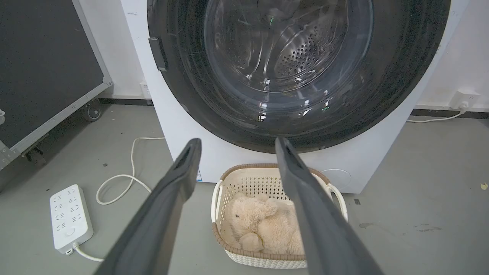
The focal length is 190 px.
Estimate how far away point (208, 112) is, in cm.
42.7
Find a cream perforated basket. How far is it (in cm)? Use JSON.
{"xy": [253, 180], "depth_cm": 56.9}
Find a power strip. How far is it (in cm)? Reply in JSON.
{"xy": [70, 218], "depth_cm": 57.0}
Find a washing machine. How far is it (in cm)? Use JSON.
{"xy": [306, 71], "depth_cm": 41.4}
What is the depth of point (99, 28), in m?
0.912
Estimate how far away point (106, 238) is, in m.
0.547
